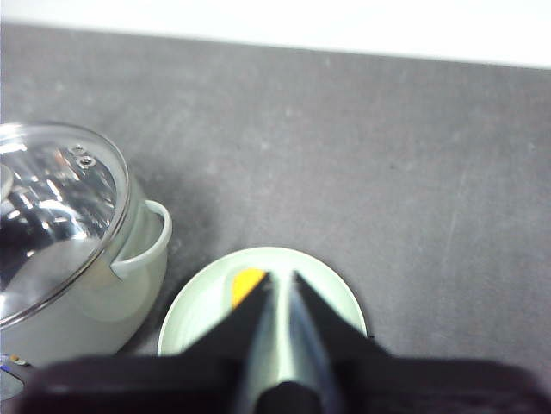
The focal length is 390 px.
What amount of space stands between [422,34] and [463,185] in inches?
12.59

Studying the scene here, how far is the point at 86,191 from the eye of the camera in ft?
1.408

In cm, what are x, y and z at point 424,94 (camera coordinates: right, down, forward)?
(23.3, -18.3, 64.2)

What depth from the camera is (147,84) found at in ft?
2.302

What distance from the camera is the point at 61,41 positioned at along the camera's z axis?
32.19 inches

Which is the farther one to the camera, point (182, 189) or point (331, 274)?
point (182, 189)

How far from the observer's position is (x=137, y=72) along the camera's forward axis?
2.395 ft

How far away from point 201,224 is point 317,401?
1.409ft

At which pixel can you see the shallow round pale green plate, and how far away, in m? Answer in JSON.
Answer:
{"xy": [198, 310], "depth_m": 0.415}

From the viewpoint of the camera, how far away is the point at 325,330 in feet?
0.292

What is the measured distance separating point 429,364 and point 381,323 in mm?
369

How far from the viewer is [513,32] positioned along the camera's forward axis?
0.642m

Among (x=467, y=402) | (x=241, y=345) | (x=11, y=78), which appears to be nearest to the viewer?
(x=467, y=402)

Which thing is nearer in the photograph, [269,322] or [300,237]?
[269,322]

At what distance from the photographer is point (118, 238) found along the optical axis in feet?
1.077

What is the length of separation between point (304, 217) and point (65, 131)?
0.285 m

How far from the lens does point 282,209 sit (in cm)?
50.7

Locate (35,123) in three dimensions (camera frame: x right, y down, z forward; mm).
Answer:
(-255, -85, 403)
